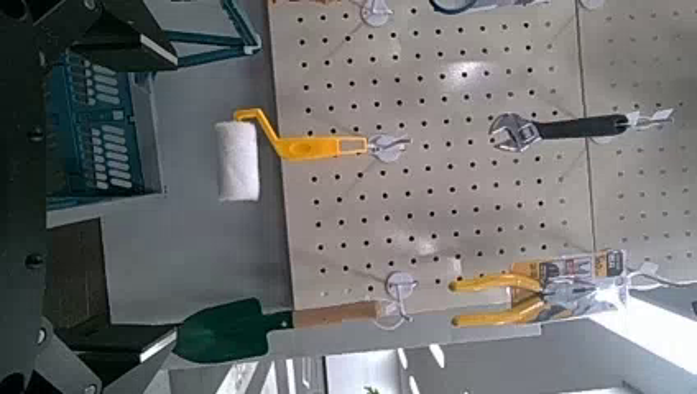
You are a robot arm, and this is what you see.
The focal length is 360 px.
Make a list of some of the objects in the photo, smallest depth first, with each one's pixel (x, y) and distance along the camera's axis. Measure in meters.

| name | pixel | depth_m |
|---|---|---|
| teal plastic basket | [92, 142] | 0.349 |
| yellow handled pliers | [526, 311] | 0.373 |
| white hook | [400, 286] | 0.450 |
| beige pegboard | [454, 206] | 0.454 |
| beige pegboard | [641, 56] | 0.462 |

